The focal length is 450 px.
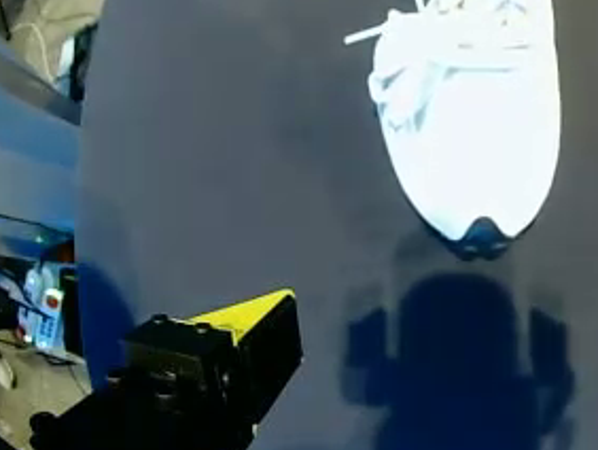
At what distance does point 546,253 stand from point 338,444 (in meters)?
0.18

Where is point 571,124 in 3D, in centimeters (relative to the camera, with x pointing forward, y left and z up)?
(23.0, -16.5, 5.9)

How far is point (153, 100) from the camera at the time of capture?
0.34m

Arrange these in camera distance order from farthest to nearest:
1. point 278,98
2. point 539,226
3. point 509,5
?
1. point 278,98
2. point 539,226
3. point 509,5

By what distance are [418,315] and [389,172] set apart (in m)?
0.09

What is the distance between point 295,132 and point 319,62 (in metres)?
0.05

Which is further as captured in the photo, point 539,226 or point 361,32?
point 361,32

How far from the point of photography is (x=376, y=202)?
26.9 cm

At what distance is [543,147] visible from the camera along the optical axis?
0.606 feet

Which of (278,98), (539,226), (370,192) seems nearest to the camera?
(539,226)

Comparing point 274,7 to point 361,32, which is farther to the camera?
point 274,7

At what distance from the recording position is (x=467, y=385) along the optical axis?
242 mm

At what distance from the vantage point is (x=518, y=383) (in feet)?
0.76

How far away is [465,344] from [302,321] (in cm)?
10.0

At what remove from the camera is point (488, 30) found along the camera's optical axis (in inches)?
6.88

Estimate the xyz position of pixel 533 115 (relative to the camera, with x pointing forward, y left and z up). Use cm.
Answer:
(18.0, -10.7, 5.0)

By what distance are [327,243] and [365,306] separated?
45 mm

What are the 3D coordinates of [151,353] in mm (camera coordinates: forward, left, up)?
(85, 31, -26)

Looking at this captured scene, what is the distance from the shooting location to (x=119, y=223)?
1.108 feet

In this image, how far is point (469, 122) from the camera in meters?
0.19

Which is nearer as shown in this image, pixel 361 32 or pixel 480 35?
pixel 480 35

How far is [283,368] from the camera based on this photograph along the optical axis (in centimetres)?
10.8
